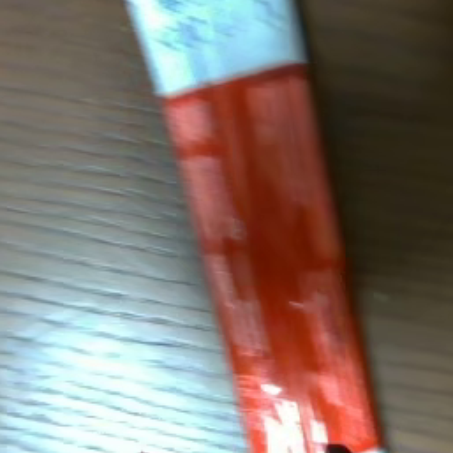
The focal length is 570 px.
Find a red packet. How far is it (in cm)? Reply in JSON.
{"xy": [215, 22], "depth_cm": 10.8}
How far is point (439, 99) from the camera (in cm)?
11.8
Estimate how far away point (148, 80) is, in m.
0.120
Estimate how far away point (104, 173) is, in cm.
12.5
